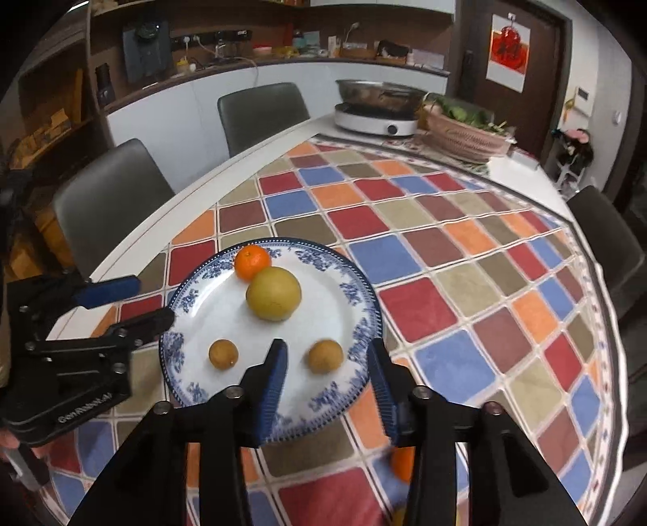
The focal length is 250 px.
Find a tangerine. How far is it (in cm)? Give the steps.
Position in the image: (251, 262)
Endpoints: (235, 273), (265, 250)
Span in the image = √((265 − 235)² + (273 − 250)²) = 38 px
Physical span ≈ 3.9 cm
Distance = focal length × physical span ÷ span in the image = 250 × 3.9 ÷ 38 = 25.7 cm
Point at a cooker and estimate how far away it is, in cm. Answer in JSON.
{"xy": [378, 108], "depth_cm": 52.8}
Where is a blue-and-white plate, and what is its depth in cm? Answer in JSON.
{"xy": [360, 291], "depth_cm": 24.2}
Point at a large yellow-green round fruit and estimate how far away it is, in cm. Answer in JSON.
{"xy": [273, 293], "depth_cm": 20.6}
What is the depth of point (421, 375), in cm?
19.8
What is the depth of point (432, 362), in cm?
20.5
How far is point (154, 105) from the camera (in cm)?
56.7
